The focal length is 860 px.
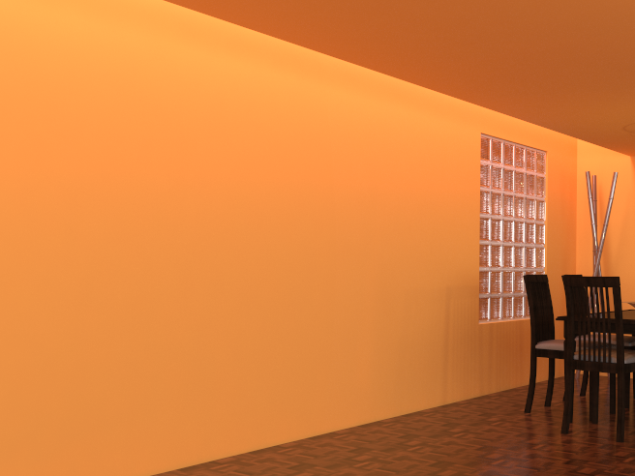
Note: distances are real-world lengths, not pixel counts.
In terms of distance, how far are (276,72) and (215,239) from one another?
874mm

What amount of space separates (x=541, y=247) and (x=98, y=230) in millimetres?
4052

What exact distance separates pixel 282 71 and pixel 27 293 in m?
1.67

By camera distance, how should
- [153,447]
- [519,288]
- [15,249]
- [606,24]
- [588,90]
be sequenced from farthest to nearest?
[519,288] > [588,90] > [153,447] > [606,24] > [15,249]

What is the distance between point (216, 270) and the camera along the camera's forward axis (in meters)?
3.66

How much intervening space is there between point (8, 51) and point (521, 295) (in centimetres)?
418

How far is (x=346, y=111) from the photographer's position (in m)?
4.42

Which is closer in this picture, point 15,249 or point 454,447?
point 15,249

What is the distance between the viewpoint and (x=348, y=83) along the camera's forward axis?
4.44m

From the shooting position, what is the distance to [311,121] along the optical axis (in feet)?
13.7

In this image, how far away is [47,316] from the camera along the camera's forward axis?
9.83 feet

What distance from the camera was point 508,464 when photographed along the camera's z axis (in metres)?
3.62

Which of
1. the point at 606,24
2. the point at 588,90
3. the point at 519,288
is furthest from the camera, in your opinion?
the point at 519,288

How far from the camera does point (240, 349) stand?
3.77 metres

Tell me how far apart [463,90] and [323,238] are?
3.31ft

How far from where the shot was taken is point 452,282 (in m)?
5.29

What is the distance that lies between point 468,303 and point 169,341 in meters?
2.53

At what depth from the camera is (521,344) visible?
6.07 metres

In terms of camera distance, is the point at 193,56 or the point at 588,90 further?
the point at 588,90

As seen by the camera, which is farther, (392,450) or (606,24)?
(392,450)

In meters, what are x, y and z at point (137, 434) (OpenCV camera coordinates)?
(-0.70, 0.76, 3.31)

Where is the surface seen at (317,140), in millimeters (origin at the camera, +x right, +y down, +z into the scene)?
(-2, -477, 4223)

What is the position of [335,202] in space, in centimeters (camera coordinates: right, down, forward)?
(9, -18, 434)
